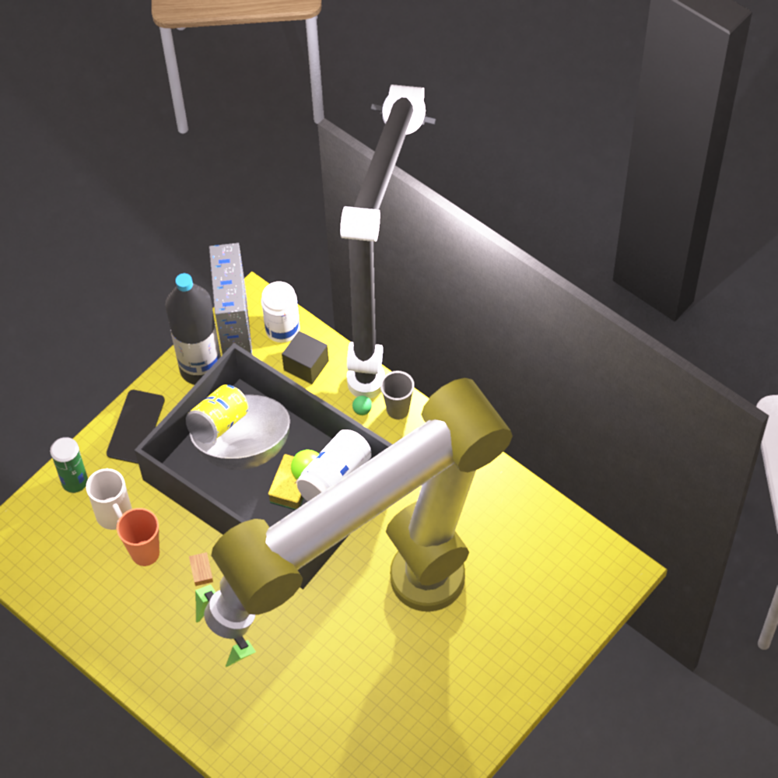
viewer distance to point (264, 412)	3.83 meters
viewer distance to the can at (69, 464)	3.70 meters
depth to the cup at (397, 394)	3.87 meters
